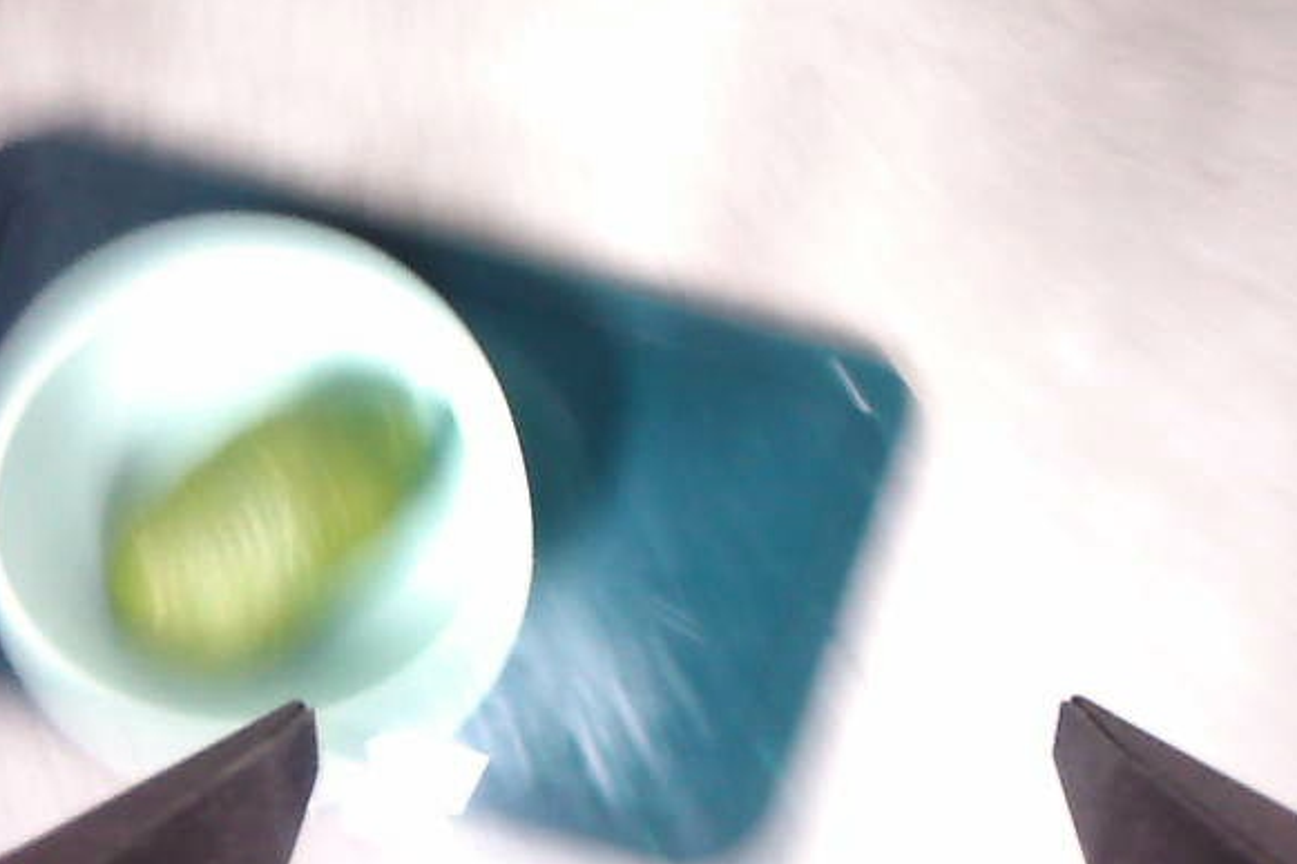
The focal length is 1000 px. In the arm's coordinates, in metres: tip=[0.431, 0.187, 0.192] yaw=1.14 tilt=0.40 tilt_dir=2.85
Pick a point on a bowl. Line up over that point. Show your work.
Bowl: at (41, 438)
Spot straight below the gripper: (716, 609)
Gap right in the image ≈ -0.147 m
Gap up in the image ≈ 0.042 m
Image right, in the arm's axes = (cos(yaw), sin(yaw)) = (cos(1.14), sin(1.14)) = (0.418, 0.909)
Image up, in the arm's axes = (-sin(yaw), cos(yaw)) = (-0.909, 0.418)
Move = gap right * image right + gap up * image up = -0.147 * (0.418, 0.909) + 0.042 * (-0.909, 0.418) = (-0.100, -0.116) m
New position = tip + move = (0.431, 0.187) + (-0.100, -0.116) = (0.331, 0.071) m
Distance to move = sqrt((-0.100)^2 + (-0.116)^2) = 0.153 m
Lined up before moving (within 0.02 m)? 0.153 >= 0.02, so no
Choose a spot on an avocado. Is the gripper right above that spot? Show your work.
Avocado: at (266, 530)
Spot straight below the gripper: (716, 609)
Gap right in the image ≈ -0.100 m
Gap up in the image ≈ 0.022 m
Image right, in the arm's axes = (cos(yaw), sin(yaw)) = (cos(1.14), sin(1.14)) = (0.418, 0.909)
Image up, in the arm's axes = (-sin(yaw), cos(yaw)) = (-0.909, 0.418)
Move = gap right * image right + gap up * image up = -0.100 * (0.418, 0.909) + 0.022 * (-0.909, 0.418) = (-0.062, -0.082) m
New position = tip + move = (0.431, 0.187) + (-0.062, -0.082) = (0.369, 0.105) m
Distance to move = sqrt((-0.062)^2 + (-0.082)^2) = 0.103 m
Lined up (within 0.02 m)? 0.103 >= 0.02, so no
